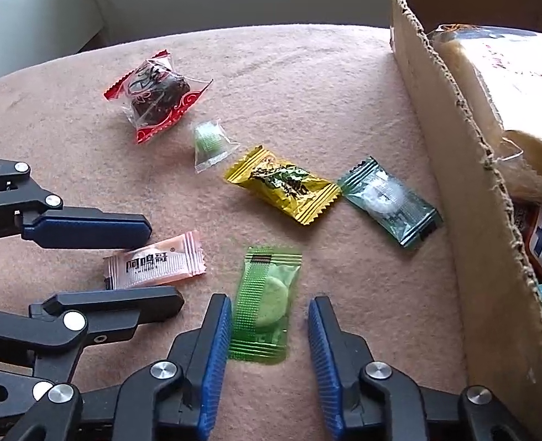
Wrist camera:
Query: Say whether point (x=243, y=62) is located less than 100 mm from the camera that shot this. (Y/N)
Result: N
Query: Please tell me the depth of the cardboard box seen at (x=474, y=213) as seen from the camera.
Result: 91 mm
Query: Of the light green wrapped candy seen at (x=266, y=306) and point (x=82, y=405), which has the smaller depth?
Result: point (x=82, y=405)
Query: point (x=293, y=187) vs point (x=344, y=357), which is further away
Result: point (x=293, y=187)
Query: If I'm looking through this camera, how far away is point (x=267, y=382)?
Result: 112 mm
